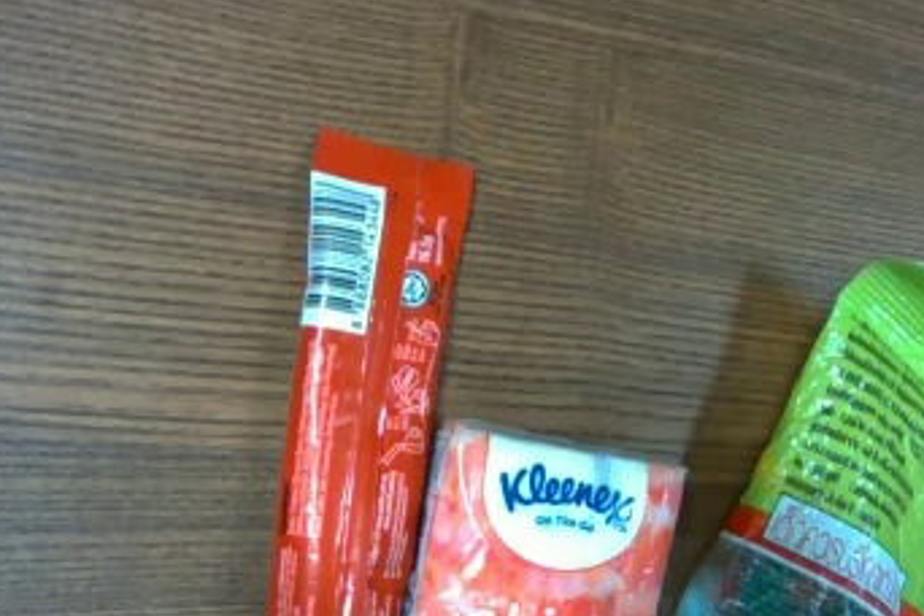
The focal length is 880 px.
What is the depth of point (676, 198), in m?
0.218
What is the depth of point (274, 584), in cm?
18.3
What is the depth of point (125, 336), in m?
0.175
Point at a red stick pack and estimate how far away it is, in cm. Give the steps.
Location: (393, 198)
Edges: (283, 496), (417, 513)
Size in pixels = √((417 − 283)² + (513 − 496)²) = 135 px
Physical size ≈ 2.8 cm
Distance from the camera = focal length × physical size / size in pixels = 880 × 2.8 / 135 = 18.3 cm
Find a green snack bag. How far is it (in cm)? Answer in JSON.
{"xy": [898, 579], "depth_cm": 22.2}
